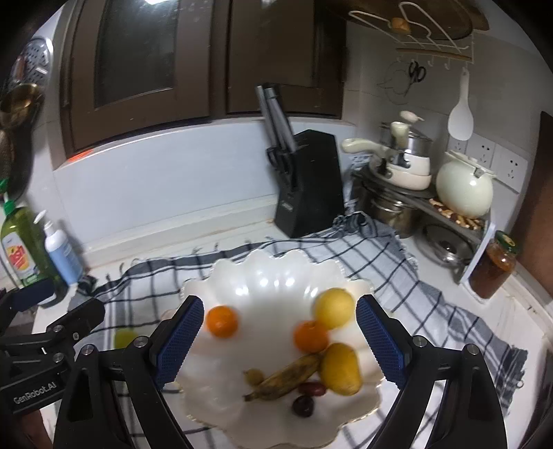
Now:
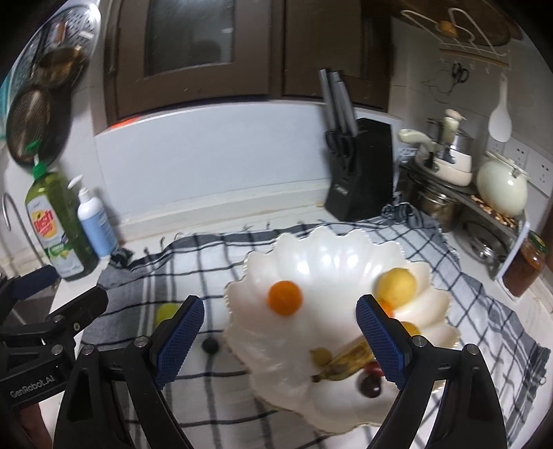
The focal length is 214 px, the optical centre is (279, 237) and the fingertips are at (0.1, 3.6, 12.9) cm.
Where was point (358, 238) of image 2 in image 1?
[296, 258]
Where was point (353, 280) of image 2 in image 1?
[293, 301]
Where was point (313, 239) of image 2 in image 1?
[250, 263]
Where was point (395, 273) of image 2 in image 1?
[332, 294]
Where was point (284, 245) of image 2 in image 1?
[220, 271]
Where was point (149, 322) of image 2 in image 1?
[111, 346]
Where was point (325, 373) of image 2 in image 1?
[256, 393]
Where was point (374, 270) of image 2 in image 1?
[313, 291]
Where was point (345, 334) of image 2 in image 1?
[280, 355]
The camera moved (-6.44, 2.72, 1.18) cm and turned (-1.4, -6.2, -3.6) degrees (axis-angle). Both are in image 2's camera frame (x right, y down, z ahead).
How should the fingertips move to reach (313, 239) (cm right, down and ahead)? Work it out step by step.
Same point in image 1: (250, 263)
Lens distortion: small
With the camera's turn undone = (250, 263) rotated by (1.4, 6.2, 3.6) degrees = (272, 256)
Shift in x = 272 - 313 = -41 px
Pixels from centre = 272 - 279 = -7 px
Depth = (focal length * move right - pixels from centre * move ahead) / shift = (214 * (-6.44) - (-7) * 1.18) / (-41) = (-1378.16 - (-8.26)) / (-41) = -1369.9 / (-41) = 33.4 cm
Right of the camera = (x - centre x) * depth / focal length = (313 - 279) * 33.4 / 214 = 5.3 cm
Down from the camera = (y - centre y) * depth / focal length = (239 - 237) * 33.4 / 214 = 0.3 cm
Offset = (right, down, depth) - fingertips = (5.3, 0.3, 33.4) - (0.1, 3.6, 12.9) = (5.2, -3.3, 20.5) cm
Would closing now pinch that exact spot? no
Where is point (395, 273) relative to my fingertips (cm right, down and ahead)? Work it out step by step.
Same point in image 1: (332, 294)
Lens distortion: too large to triangulate
Depth by eye ~ 25.5 cm
Right of the camera ~ 15.6 cm
Down from the camera ~ 4.8 cm
Offset = (right, down, depth) - fingertips = (15.6, 4.8, 25.5) - (0.1, 3.6, 12.9) = (15.5, 1.2, 12.6) cm
Would closing now pinch that exact spot? no
